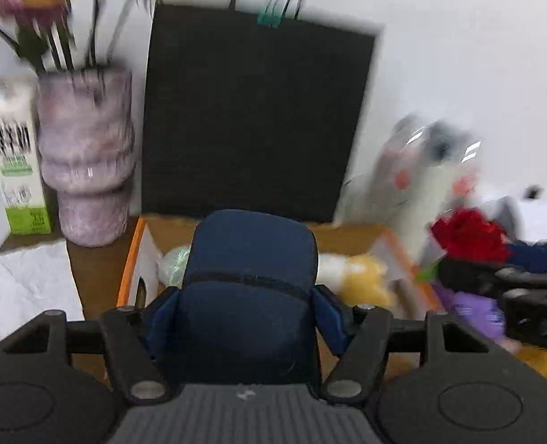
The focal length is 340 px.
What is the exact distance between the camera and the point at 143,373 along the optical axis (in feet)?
0.209

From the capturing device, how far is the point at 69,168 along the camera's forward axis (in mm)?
342

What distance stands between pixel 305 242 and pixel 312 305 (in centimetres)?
2.8

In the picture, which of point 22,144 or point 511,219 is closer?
point 22,144

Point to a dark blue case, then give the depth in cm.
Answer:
[251,300], 12.4 cm

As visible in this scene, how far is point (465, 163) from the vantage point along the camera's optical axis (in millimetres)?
514

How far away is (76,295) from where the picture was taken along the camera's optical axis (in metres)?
0.338

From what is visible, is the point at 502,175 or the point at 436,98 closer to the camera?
the point at 436,98

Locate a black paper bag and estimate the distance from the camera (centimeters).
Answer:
(255, 121), 36.5 centimeters

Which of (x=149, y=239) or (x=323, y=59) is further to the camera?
(x=149, y=239)

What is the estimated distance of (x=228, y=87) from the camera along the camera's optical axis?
13.46 inches

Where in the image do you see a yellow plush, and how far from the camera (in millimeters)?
(363, 274), 401 millimeters

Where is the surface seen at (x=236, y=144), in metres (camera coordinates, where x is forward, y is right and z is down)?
(0.376, -0.041, -0.089)

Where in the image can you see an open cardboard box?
(136,250)

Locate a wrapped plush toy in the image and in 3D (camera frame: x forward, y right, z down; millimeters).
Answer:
(424,170), at (414, 204, -66)

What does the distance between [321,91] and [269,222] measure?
0.257 metres

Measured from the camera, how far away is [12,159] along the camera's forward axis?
34.3cm

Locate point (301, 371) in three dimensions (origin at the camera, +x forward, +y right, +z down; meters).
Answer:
(0.116, 0.011, 0.056)

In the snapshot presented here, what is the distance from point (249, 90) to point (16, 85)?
309mm

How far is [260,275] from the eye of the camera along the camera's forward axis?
13.1 centimetres

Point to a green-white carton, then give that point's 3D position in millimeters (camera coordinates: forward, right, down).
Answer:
(18, 161), at (347, -338, -79)

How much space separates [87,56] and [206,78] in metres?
0.134

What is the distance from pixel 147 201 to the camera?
0.395m
